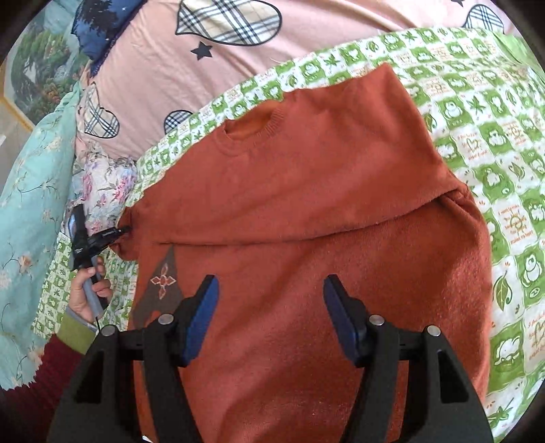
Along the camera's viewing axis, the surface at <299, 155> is 10.0 inches out.
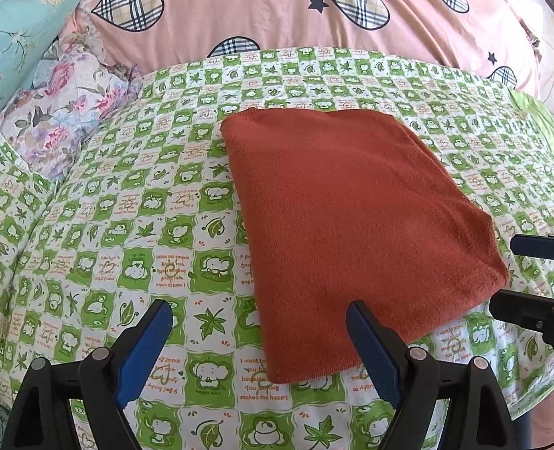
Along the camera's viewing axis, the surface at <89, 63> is 14.3 inches out.
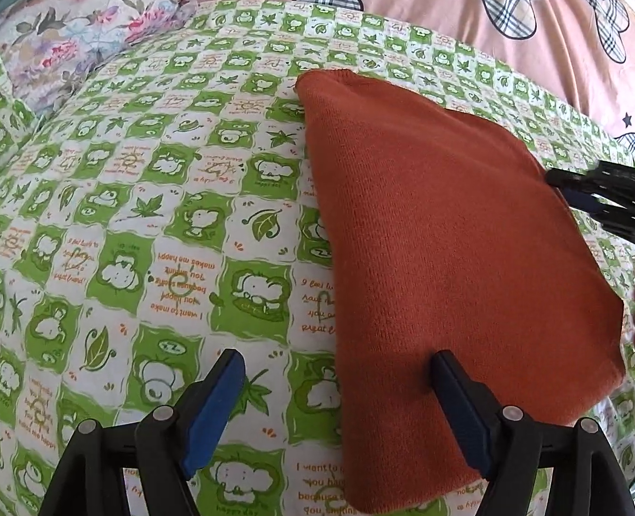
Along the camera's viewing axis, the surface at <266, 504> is 3.7 inches out.
